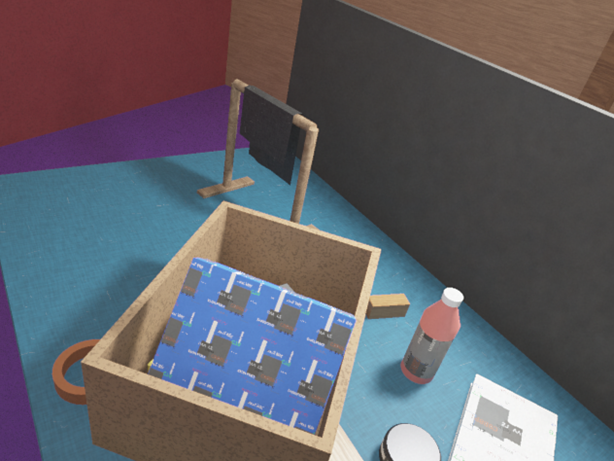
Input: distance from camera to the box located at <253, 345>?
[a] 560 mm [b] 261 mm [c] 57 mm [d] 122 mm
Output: a
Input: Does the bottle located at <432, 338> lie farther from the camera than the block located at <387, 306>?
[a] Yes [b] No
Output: b
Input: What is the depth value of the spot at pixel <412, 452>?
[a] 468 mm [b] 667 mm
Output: b
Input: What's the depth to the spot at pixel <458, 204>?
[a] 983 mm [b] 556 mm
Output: a
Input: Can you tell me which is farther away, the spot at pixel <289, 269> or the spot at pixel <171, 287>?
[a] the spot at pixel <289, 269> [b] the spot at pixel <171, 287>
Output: a
